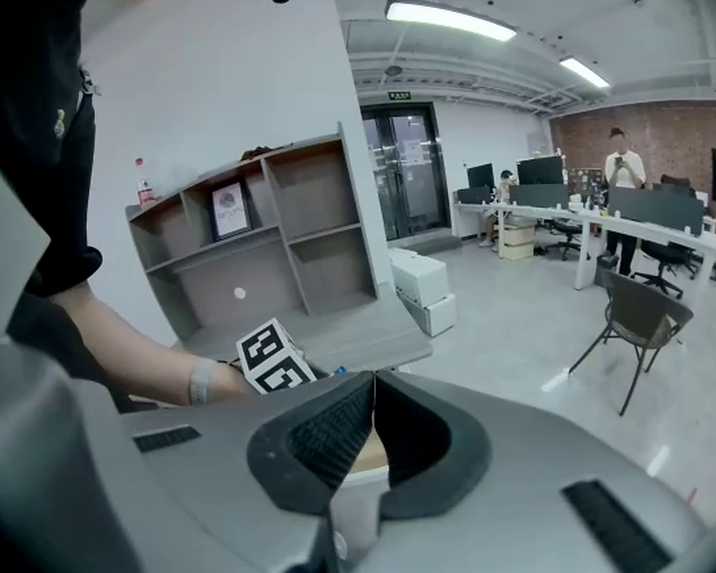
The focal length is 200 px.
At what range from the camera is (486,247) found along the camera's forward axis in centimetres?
308.1

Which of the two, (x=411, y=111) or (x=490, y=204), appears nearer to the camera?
(x=490, y=204)

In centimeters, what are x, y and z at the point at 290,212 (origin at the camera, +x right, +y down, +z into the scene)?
(-25.7, -28.0, 71.1)

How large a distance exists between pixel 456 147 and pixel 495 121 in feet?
4.113

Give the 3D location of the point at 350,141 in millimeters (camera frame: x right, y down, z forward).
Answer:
(-36, -540, 638)

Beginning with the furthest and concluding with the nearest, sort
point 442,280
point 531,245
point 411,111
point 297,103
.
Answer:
1. point 411,111
2. point 531,245
3. point 442,280
4. point 297,103

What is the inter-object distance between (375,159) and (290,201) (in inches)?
123.03

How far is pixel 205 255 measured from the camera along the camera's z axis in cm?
72.8

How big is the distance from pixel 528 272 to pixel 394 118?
330.3 cm

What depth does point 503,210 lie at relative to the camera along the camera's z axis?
7.319ft

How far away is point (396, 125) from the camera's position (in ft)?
9.456

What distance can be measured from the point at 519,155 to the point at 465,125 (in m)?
1.514

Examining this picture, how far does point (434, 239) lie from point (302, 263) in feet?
10.933

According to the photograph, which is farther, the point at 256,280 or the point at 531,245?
the point at 531,245

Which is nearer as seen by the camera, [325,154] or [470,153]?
[325,154]

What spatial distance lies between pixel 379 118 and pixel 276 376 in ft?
13.171

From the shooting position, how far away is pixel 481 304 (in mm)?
1722

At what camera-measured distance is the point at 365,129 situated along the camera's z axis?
2.889 metres

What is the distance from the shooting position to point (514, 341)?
47.57 inches

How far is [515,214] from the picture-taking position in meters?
2.192

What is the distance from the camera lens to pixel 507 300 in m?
1.652

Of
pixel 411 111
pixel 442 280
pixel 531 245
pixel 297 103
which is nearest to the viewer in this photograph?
pixel 297 103

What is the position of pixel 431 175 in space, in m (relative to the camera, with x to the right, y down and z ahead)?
(1.366, -2.088, 3.271)
